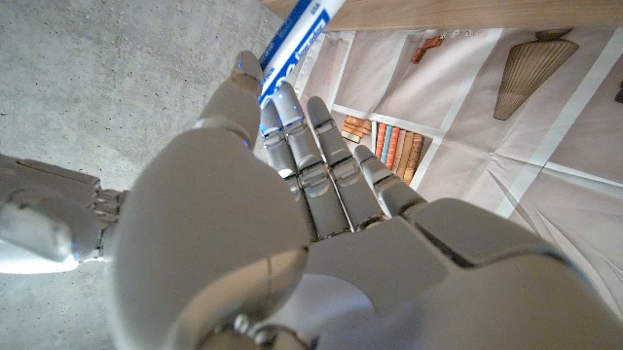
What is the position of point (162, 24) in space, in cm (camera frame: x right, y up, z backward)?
(-41.2, 40.8, -61.8)

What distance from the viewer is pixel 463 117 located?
0.42 m

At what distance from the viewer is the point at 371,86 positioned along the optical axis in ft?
1.94

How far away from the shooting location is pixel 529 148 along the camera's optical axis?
1.123 ft

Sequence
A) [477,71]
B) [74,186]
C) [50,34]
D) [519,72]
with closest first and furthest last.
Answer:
[74,186] < [519,72] < [477,71] < [50,34]

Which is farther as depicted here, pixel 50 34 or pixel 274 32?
pixel 274 32

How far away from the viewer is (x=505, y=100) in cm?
36.9

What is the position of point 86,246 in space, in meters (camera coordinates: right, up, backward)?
(-0.139, -0.038, -0.136)

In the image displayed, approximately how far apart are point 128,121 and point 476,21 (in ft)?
2.94

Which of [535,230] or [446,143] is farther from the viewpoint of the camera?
[446,143]

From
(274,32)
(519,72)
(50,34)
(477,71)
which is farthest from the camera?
(274,32)

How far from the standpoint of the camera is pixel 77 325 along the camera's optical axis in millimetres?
835

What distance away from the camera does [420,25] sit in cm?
47.1

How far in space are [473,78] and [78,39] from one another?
91.4 centimetres

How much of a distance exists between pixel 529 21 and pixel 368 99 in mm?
314

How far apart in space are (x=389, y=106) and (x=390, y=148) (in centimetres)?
9.7

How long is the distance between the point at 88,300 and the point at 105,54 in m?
0.82

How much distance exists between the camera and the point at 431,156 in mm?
454

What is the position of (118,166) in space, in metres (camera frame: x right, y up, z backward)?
(-0.606, 0.041, -0.697)

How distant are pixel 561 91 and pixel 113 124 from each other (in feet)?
3.31

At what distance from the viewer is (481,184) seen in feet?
1.26

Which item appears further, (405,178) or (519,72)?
(405,178)

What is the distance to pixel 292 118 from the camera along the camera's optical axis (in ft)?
0.45
